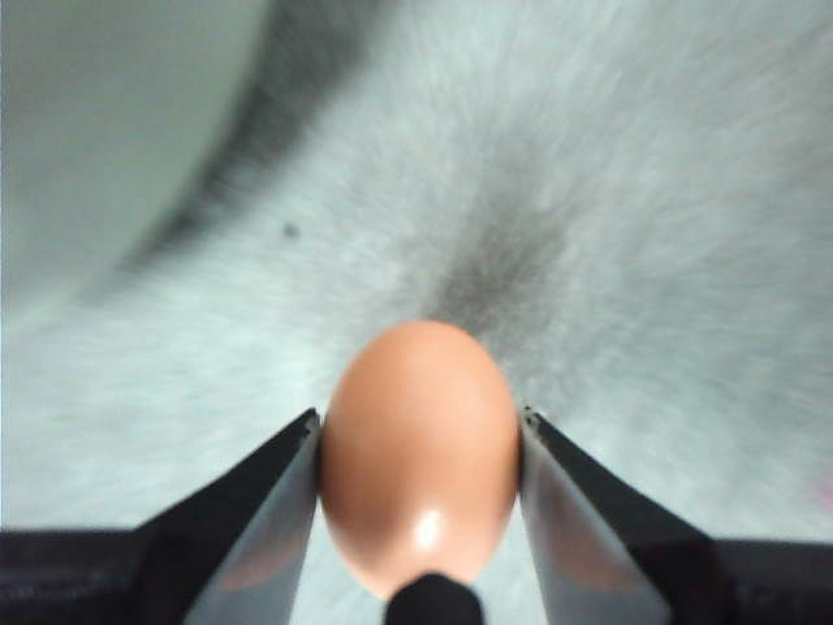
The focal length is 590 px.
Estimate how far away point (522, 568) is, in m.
0.16
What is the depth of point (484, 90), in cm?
14.9
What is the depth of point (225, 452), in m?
0.17
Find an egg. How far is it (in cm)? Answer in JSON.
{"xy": [421, 432], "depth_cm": 10.3}
